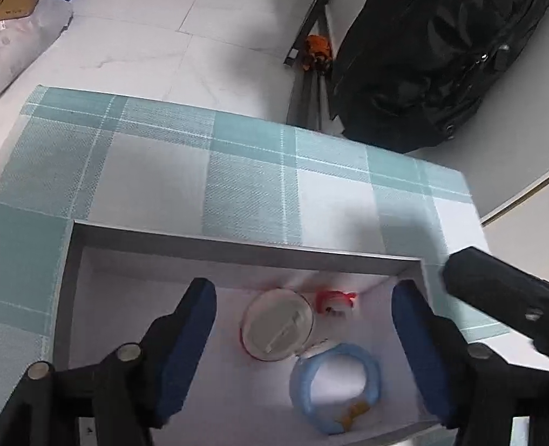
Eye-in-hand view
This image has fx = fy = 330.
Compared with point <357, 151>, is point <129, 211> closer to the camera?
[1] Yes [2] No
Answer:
[1] Yes
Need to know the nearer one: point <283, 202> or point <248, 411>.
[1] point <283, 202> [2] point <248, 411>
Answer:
[2] point <248, 411>
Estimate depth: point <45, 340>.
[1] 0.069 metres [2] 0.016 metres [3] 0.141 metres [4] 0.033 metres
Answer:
[3] 0.141 metres
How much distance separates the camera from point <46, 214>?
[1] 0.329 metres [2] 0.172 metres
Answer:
[2] 0.172 metres
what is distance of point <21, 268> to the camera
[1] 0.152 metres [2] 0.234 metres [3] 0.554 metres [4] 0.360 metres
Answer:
[1] 0.152 metres
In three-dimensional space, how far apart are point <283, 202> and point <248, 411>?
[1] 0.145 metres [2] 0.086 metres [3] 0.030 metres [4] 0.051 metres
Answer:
[1] 0.145 metres
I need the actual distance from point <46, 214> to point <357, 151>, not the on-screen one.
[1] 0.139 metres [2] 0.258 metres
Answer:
[2] 0.258 metres
